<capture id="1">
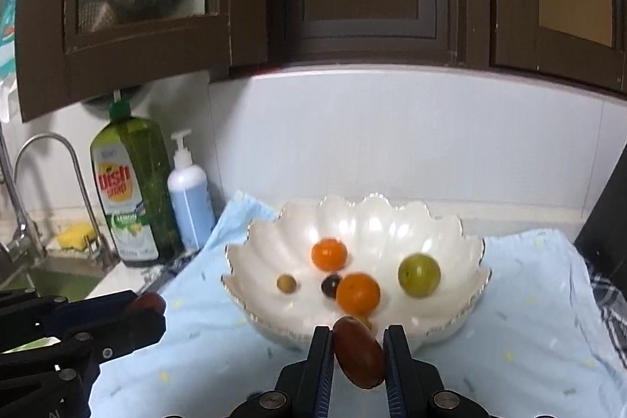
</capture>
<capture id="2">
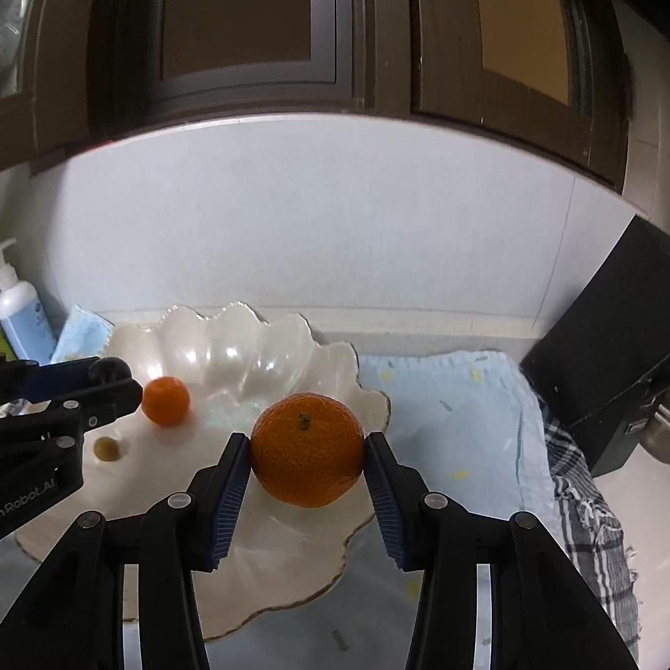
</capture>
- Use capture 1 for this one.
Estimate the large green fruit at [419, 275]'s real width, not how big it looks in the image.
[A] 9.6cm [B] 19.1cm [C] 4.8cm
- C
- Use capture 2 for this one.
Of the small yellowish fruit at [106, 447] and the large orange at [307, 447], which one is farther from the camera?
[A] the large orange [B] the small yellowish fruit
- B
